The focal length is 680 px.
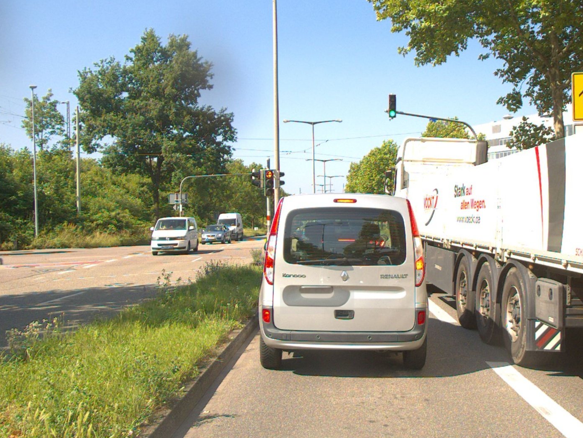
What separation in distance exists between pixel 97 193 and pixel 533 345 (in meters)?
59.7

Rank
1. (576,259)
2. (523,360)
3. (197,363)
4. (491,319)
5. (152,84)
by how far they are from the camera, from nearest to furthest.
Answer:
(576,259) < (197,363) < (523,360) < (491,319) < (152,84)

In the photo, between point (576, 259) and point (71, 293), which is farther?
point (71, 293)

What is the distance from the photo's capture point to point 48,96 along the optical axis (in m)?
57.9

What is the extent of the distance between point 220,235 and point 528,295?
155 feet

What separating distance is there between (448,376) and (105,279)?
53.1 ft

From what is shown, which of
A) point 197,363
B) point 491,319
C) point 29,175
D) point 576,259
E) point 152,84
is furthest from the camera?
point 152,84

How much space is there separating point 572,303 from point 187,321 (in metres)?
4.65

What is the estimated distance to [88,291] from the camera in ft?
57.0

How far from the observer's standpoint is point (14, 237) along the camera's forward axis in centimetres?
4462

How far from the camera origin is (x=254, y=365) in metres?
7.35

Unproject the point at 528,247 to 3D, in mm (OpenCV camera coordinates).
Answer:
(2472, 286, 6927)

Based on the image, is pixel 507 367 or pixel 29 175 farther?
pixel 29 175

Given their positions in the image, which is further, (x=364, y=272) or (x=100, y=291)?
(x=100, y=291)

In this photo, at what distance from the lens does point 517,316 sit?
24.8ft

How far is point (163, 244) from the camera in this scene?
3535cm

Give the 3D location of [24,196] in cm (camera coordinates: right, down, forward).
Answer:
(-1857, -150, 4847)

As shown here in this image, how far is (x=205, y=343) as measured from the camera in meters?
7.03

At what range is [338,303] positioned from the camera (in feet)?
21.8

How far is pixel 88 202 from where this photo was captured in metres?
57.9

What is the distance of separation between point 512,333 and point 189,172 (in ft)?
209

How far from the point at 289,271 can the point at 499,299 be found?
2.81 m

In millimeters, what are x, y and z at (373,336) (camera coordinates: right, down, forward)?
(798, 1091, 6569)
